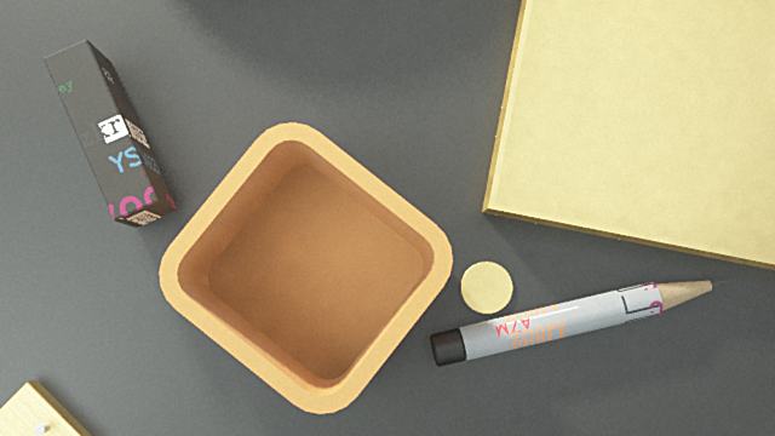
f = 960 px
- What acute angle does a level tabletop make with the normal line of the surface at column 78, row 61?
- 90°
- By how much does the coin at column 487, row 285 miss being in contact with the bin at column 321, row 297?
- 12 mm
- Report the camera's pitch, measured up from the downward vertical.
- 5°
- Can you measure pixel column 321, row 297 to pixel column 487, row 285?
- 77 mm
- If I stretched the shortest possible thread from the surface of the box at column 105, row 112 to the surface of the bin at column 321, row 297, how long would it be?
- 23 mm
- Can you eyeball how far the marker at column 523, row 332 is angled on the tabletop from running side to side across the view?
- 13°
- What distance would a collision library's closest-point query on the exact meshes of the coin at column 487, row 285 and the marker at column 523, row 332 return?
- 4 mm
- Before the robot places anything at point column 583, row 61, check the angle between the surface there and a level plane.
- 0°
